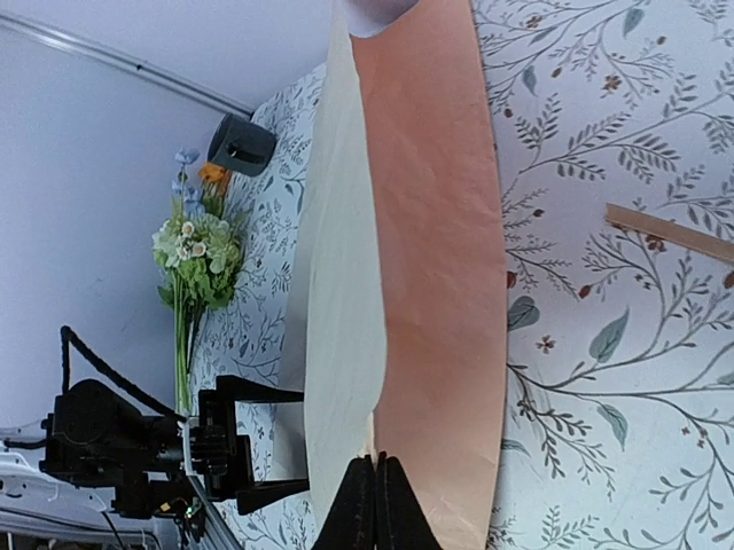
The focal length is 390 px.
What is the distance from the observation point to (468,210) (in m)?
0.268

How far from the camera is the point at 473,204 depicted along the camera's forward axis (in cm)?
26.7

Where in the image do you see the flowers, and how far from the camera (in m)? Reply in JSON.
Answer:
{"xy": [197, 253], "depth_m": 0.527}

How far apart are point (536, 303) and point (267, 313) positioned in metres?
0.341

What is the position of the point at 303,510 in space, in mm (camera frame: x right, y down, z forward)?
(-64, 231, 329)

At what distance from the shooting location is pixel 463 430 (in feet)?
0.743

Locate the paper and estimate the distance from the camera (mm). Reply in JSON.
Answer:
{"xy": [436, 229], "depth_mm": 277}

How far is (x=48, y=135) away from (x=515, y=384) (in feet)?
2.813

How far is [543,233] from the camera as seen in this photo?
0.226 metres

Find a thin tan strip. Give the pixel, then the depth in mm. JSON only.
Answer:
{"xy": [671, 233], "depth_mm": 164}

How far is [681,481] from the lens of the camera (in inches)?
5.05

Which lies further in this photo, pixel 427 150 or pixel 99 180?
pixel 99 180

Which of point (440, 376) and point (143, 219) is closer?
point (440, 376)

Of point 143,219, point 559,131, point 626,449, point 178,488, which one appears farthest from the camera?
point 143,219

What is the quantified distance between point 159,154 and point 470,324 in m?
0.744

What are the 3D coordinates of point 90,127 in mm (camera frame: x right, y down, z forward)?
(-559, -292, 609)

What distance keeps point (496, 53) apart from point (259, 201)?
0.419 meters

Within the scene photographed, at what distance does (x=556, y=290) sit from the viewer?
211mm

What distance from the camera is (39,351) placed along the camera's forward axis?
570 mm

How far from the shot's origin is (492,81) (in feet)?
0.937
